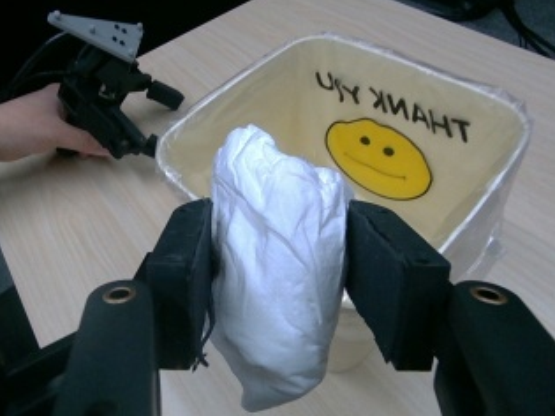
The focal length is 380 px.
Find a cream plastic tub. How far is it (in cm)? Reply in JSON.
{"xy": [421, 131], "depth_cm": 25.6}
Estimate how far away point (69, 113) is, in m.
0.382
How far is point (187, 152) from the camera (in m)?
0.235
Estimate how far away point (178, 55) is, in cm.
53.8
